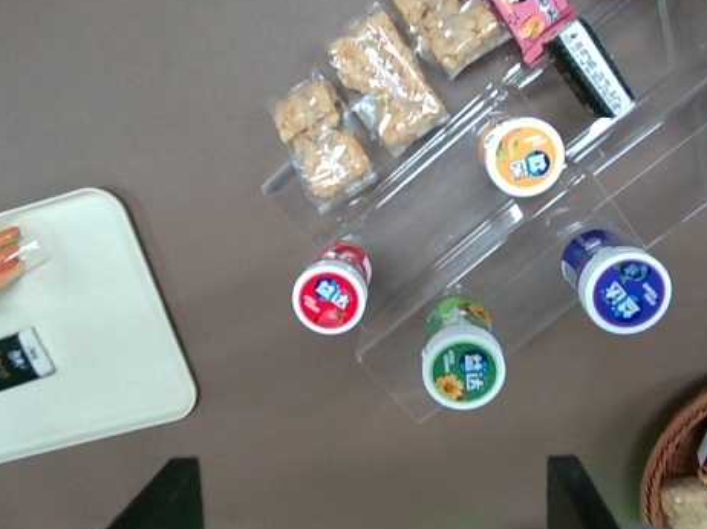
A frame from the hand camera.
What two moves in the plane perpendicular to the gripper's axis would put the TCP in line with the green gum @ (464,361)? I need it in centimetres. Right 3.9 cm and down 4.2 cm.
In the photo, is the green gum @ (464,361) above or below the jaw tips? Above.
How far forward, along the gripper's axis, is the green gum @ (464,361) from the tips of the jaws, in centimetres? About 22.6 cm.
